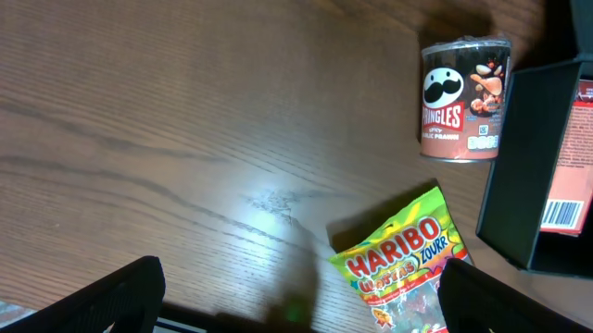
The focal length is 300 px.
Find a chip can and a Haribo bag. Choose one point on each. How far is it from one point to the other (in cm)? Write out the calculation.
Chip can: pixel (468, 63), depth ≈ 24.5 cm
Haribo bag: pixel (392, 266), depth ≈ 32.5 cm
Difference in the image plane ≈ 19.7 cm
Depth difference = 32.5 - 24.5 = 8.0 cm
Total distance = sqrt(difference in the image plane^2 + depth difference^2) = sqrt(19.7^2 + 8.0^2) = 21.3 cm
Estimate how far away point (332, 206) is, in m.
0.344
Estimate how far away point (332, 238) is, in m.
0.351
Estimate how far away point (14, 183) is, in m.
0.362
